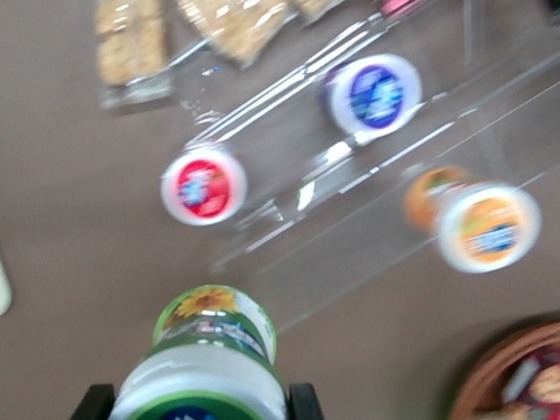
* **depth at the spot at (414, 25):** 51.0 centimetres
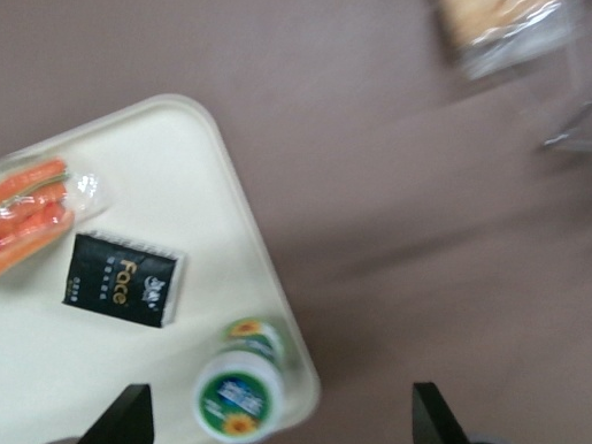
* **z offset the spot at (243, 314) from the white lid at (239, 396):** 9.4 centimetres
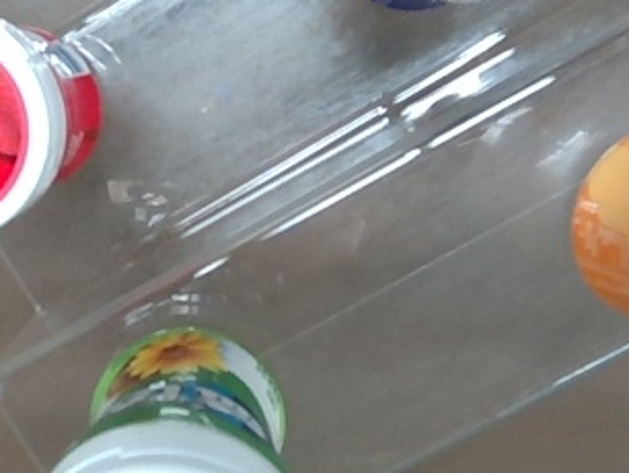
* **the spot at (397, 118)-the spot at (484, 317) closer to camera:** the spot at (484, 317)
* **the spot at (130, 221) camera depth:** 34.8 centimetres
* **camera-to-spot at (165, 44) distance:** 33.5 centimetres
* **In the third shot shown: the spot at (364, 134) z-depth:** 34.8 centimetres
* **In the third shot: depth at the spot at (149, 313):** 20.6 centimetres
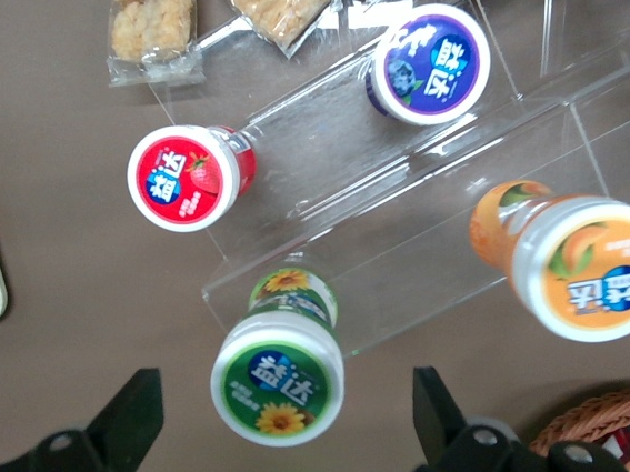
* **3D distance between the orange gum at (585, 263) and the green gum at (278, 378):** 12.4 centimetres
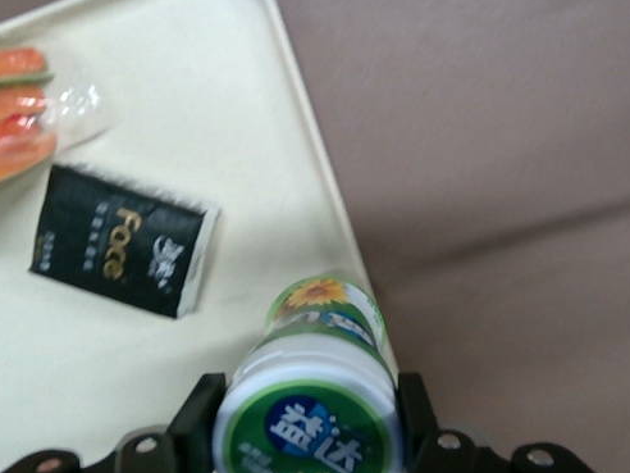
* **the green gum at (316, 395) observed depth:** 12.8 centimetres
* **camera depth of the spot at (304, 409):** 12.9 centimetres
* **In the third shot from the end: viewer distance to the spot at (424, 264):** 20.9 centimetres
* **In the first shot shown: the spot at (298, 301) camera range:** 57.2 centimetres
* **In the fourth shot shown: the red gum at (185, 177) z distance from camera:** 21.6 centimetres
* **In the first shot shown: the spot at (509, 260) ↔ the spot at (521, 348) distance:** 27.8 centimetres
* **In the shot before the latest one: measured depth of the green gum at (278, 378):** 17.2 centimetres
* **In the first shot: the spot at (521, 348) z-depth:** 55.3 centimetres
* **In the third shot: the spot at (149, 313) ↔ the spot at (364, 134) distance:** 16.9 centimetres
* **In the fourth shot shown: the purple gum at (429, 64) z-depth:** 19.8 centimetres
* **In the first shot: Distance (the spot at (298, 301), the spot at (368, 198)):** 13.9 centimetres
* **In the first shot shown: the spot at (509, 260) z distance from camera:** 32.8 centimetres
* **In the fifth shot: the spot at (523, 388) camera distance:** 25.0 centimetres
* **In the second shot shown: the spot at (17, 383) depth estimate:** 35.7 centimetres
